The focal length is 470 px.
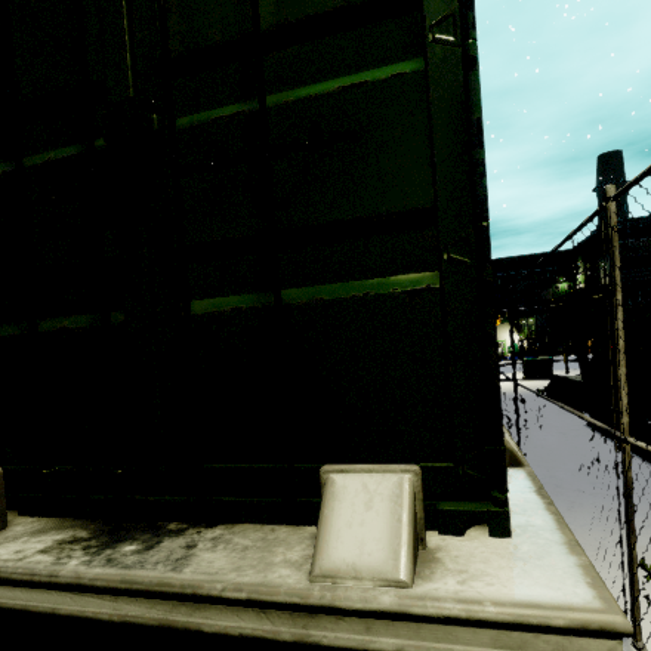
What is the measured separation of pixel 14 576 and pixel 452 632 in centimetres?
134

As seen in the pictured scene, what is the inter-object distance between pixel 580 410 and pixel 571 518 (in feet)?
29.6

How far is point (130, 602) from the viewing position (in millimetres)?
1312

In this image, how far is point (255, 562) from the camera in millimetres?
1370

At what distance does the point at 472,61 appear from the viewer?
5.07 ft

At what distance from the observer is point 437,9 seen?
5.37 feet

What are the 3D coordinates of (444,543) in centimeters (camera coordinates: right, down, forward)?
(37, 69, 143)

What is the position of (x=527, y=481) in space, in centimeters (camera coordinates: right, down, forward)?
(87, 69, 203)

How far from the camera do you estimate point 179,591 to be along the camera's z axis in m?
1.25

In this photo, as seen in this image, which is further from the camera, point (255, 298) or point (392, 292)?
point (255, 298)

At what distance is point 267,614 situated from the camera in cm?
120

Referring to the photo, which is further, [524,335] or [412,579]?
[524,335]

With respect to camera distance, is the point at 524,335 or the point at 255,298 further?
the point at 524,335

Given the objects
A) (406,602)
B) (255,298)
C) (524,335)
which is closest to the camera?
(406,602)

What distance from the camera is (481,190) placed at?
152 centimetres

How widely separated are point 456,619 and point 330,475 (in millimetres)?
541

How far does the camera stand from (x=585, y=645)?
3.31 feet

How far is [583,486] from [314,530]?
680 centimetres

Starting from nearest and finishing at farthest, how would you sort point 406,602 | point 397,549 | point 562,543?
1. point 406,602
2. point 397,549
3. point 562,543

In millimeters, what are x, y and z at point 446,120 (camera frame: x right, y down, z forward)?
(385, -646, 1612)

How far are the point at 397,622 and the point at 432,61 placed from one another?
5.48ft

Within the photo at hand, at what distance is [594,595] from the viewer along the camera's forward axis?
108cm

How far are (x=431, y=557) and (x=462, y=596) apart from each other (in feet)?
0.77
